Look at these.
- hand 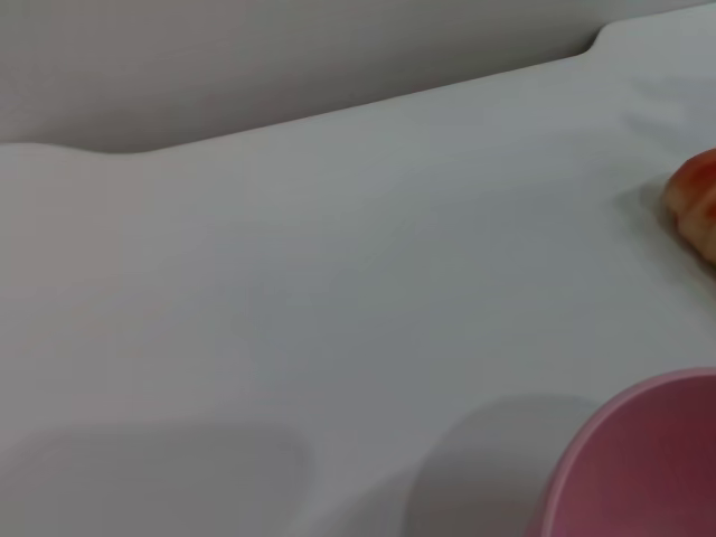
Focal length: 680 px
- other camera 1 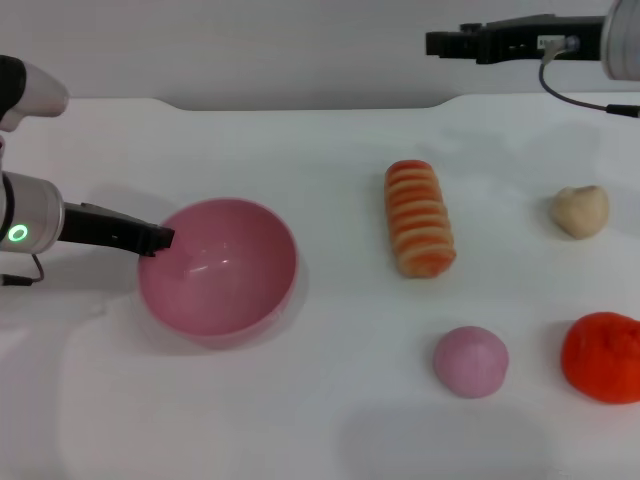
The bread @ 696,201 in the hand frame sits 35.8 centimeters from the camera.
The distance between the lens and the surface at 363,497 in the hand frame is 25.2 centimeters.
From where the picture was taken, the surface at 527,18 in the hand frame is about 44.8 centimeters away.
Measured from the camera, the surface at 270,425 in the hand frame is 26.1 centimeters away.
